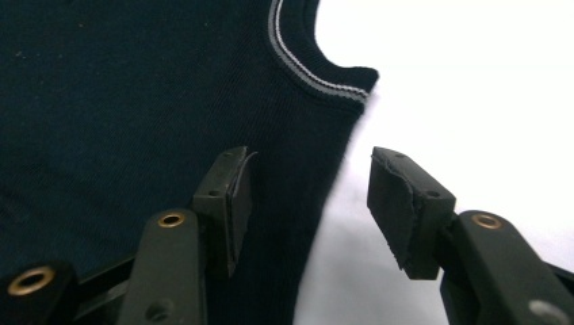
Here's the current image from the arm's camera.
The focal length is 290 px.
The vest located at column 134, row 87 sits 18 cm from the camera.
The z-distance from the camera to the board located at column 473, row 81 is 16 cm.
Looking through the camera, the surface at column 360, row 76 is about 15 cm away.
The surface at column 543, row 117 has a depth from the camera of 14 cm.
The surface at column 150, row 25 is more remote from the camera than the surface at column 171, row 144 by 5 cm.
The picture puts the surface at column 318, row 163 at a depth of 14 cm.
From where the picture was taken, the surface at column 325, row 137 is about 14 cm away.
